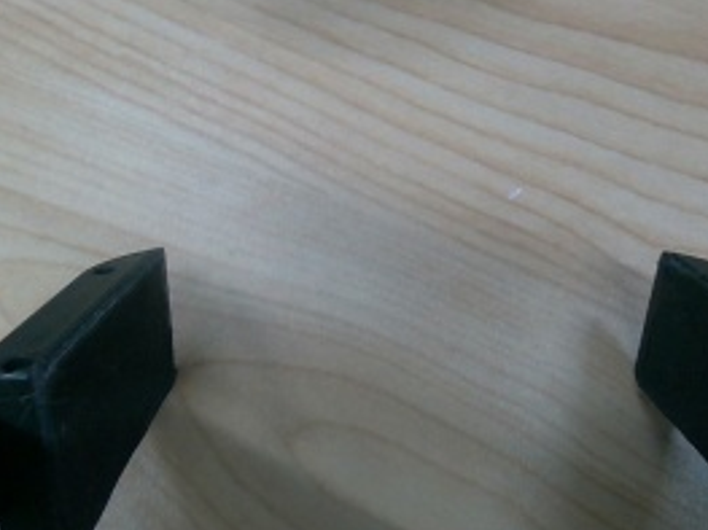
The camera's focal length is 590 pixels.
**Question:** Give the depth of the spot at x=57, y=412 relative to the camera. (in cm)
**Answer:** Looks like 6.1 cm.

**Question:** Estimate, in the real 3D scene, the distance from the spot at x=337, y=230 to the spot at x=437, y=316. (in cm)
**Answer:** Approximately 2.6 cm.

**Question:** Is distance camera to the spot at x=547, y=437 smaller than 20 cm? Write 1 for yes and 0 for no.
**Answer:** 1

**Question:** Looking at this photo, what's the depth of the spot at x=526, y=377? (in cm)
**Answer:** About 10.1 cm.

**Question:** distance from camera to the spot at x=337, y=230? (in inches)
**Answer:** About 4.5 in from the camera.

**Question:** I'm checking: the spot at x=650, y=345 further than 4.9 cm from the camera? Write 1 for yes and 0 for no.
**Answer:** 1

